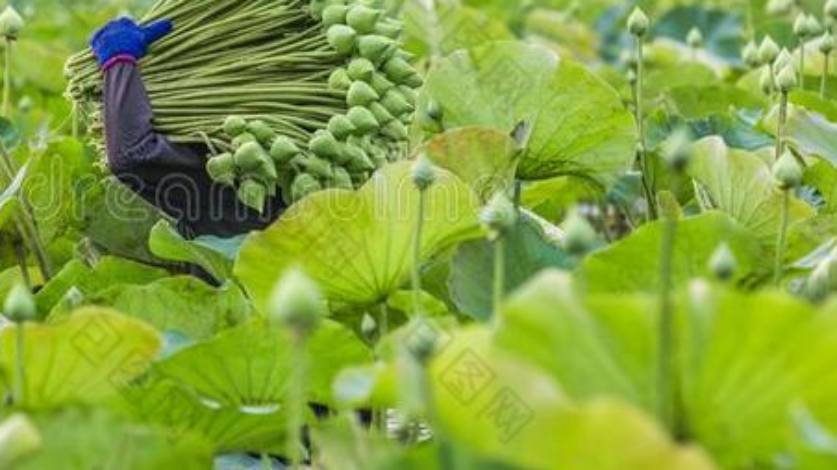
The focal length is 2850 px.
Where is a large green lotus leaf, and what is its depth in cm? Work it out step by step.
Position in the image: (358, 237)
Opposite edges: (234, 272), (474, 202)
Size in the image = √((474 - 234)² + (272 - 202)²) = 250 px
True size ≈ 43.2 cm
Distance = focal length · true size / size in the image = 2850 · 43.2 / 250 = 492.5 cm
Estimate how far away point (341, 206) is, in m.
4.854
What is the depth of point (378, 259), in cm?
492.0
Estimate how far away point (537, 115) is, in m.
5.829
